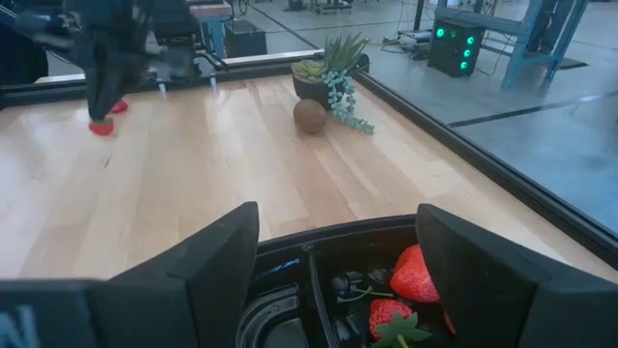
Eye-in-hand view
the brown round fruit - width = 6 centimetres
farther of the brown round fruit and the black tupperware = the brown round fruit
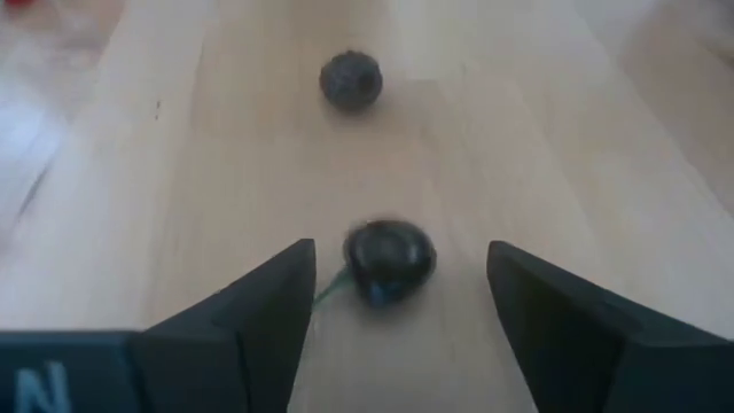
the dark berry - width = 2 centimetres
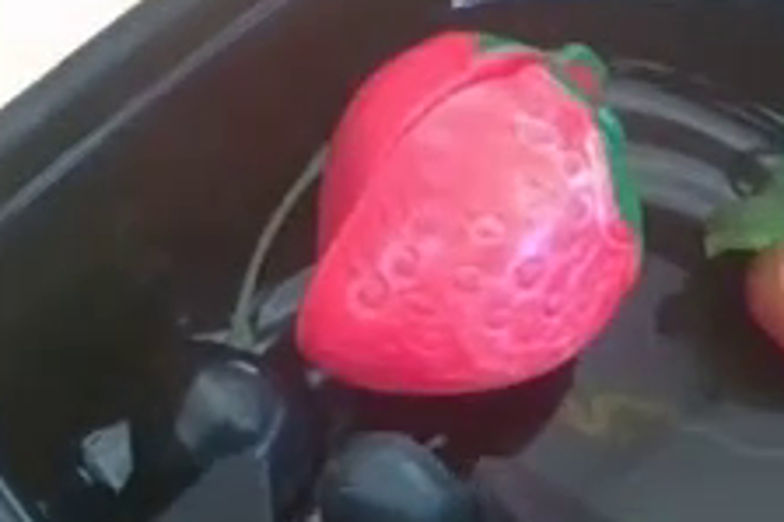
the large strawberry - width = 4 centimetres
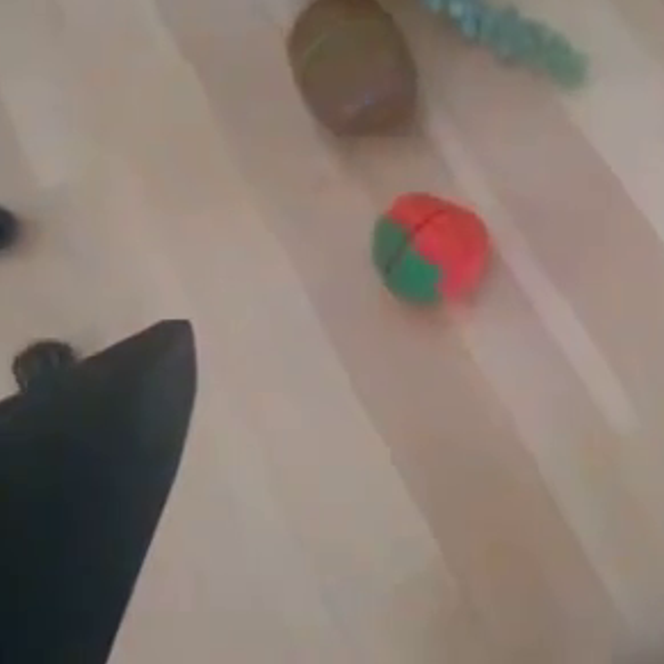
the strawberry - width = 5 centimetres
